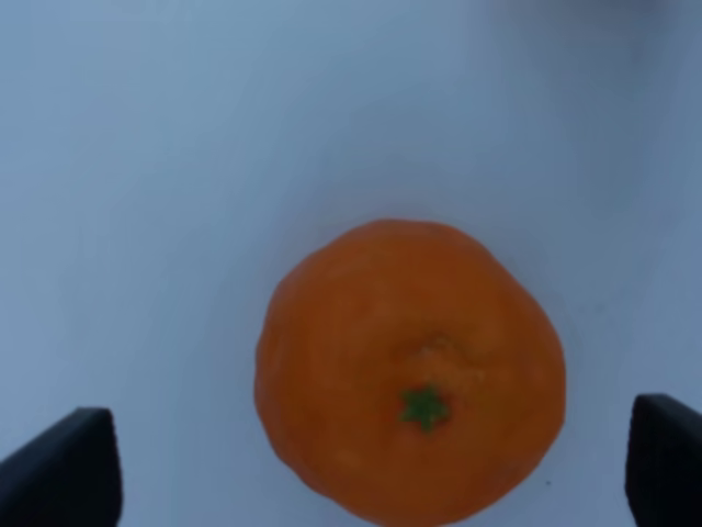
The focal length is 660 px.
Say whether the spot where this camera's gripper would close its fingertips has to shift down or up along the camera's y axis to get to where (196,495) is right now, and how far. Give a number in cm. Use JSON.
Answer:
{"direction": "down", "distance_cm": 3.9}

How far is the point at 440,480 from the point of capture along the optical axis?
14.6 centimetres

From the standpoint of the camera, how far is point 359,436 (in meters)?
0.142

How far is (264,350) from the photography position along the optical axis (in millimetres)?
159

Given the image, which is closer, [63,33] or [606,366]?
[63,33]

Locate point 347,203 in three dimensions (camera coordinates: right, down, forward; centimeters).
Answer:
(-0.1, -1.8, 18.5)

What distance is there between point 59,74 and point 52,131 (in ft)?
0.048

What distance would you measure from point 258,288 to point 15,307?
0.218 feet

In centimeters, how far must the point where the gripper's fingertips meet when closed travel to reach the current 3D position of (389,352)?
2.5

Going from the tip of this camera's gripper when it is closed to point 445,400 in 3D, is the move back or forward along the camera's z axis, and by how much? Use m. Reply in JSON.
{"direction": "forward", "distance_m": 0.022}

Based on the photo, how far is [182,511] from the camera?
0.206m

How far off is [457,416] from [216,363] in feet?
0.264

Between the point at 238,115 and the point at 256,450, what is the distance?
9.9 centimetres

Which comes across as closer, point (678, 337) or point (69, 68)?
point (69, 68)

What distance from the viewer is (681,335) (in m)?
0.200

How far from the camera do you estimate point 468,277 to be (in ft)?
0.478

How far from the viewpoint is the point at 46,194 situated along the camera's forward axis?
0.582 feet

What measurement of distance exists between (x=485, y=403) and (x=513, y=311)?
0.021 m

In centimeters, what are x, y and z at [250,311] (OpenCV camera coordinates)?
(-2.8, 1.2, 19.0)

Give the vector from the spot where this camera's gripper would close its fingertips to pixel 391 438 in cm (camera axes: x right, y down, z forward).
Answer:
(0.4, 0.6, 2.2)

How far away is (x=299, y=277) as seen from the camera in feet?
0.516

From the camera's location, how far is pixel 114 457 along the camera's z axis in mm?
119

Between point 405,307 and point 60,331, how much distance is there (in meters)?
0.104

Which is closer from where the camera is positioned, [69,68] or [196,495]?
[69,68]

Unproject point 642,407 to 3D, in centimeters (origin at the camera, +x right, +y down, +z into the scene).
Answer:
(5.0, 2.4, 11.3)
